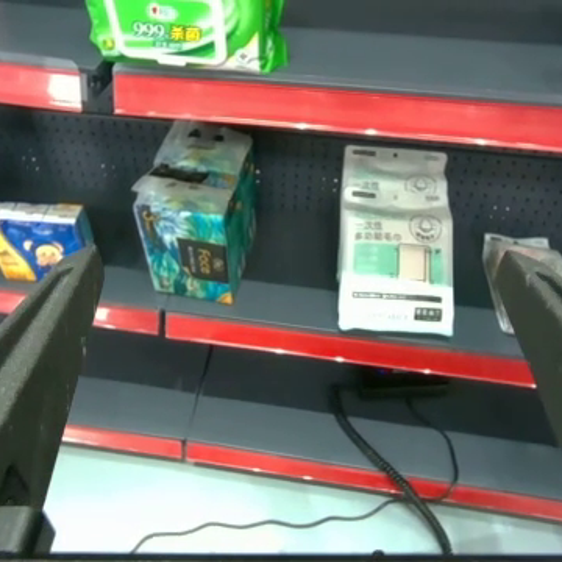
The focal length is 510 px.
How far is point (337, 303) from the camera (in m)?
0.820
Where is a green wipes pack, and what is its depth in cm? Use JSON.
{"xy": [208, 33], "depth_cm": 47.5}
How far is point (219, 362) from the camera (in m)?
1.168
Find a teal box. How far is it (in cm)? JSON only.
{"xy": [194, 217], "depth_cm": 68.8}
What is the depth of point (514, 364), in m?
0.750
